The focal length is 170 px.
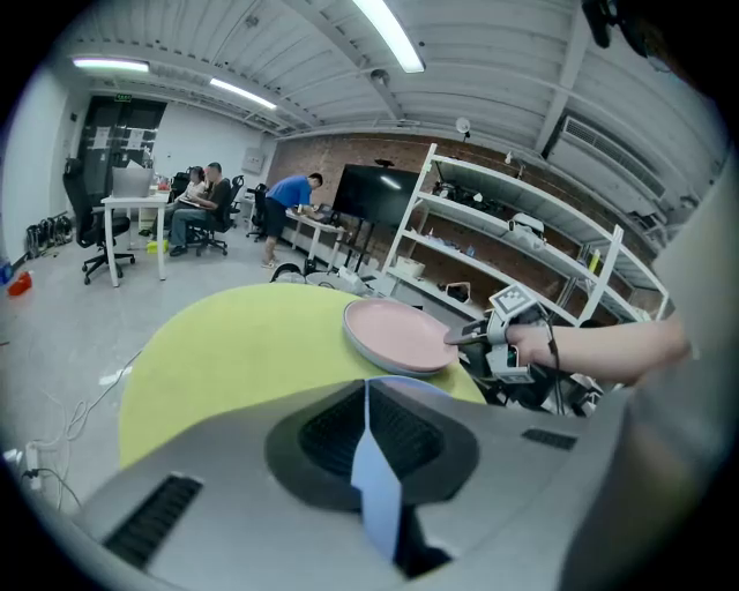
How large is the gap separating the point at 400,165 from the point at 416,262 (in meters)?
1.534

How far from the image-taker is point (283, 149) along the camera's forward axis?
3509 mm

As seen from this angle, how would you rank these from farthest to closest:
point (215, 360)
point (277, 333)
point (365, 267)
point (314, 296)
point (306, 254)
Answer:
1. point (306, 254)
2. point (365, 267)
3. point (314, 296)
4. point (277, 333)
5. point (215, 360)

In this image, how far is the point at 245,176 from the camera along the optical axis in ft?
11.497

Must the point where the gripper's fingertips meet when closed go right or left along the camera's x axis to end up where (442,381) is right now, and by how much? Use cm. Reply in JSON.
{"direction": "right", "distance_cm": 14.4}

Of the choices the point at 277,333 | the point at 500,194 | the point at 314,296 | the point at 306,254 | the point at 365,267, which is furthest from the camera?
the point at 306,254

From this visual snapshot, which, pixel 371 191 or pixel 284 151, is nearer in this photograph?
pixel 371 191

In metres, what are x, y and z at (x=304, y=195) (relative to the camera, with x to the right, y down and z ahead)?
(-0.802, -1.293, 1.992)

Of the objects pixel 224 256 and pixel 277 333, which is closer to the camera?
pixel 277 333

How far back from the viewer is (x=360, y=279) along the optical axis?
1735 mm

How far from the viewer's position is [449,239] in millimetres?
2006

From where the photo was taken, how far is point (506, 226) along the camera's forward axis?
1164mm

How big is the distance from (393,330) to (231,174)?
17.955 ft

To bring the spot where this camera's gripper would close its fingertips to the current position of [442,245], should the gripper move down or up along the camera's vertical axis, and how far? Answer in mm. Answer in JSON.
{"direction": "up", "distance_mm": 530}

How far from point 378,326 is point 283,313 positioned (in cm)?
20.9

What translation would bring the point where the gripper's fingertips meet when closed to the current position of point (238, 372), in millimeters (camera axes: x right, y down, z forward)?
(-171, 44, 72)

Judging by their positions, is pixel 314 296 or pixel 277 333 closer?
pixel 277 333

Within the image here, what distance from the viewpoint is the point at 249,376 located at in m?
0.184

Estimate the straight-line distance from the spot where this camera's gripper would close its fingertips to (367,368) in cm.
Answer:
18.5

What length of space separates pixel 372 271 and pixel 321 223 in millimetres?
1090

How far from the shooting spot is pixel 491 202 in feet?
4.107

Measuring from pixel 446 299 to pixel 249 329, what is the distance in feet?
5.285

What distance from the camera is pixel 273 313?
12.21 inches

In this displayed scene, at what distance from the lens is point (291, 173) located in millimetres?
3405

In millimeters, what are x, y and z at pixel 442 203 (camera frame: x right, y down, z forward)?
(709, -863, 1441)

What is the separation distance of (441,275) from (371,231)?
3.564 ft

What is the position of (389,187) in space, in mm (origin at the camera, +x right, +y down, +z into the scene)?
(274, -1299, 1880)
